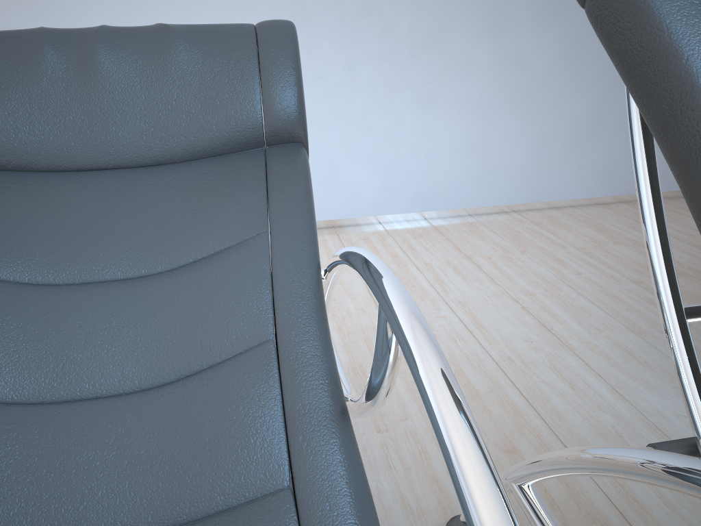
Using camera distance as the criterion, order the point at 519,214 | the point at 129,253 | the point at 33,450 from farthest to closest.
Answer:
the point at 519,214, the point at 129,253, the point at 33,450

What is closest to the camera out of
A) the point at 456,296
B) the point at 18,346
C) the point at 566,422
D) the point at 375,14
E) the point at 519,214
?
the point at 18,346

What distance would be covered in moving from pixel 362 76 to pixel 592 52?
3.95 feet

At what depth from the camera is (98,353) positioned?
2.81 feet

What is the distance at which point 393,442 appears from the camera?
1455mm

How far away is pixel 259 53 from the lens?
114 centimetres

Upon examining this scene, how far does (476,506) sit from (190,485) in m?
0.46

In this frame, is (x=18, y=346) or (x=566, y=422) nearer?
(x=18, y=346)

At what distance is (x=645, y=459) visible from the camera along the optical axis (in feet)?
1.84

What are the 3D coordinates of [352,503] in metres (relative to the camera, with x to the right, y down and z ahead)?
(0.00, 0.28, 0.71)

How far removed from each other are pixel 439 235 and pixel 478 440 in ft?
8.42

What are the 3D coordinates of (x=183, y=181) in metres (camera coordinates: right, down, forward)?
(-0.30, -0.15, 1.08)

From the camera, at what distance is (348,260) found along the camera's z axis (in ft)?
2.64

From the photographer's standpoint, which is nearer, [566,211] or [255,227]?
[255,227]

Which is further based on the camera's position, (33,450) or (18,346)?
(18,346)

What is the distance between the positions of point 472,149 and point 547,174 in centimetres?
46

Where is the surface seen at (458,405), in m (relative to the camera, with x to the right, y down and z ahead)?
(0.08, 0.11, 0.46)

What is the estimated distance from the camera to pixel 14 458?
76cm

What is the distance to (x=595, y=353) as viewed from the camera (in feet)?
5.99

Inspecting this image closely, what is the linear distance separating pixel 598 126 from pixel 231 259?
2854mm

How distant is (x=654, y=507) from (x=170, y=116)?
4.00ft

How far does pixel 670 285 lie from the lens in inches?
24.1

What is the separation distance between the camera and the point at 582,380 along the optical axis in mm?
1685
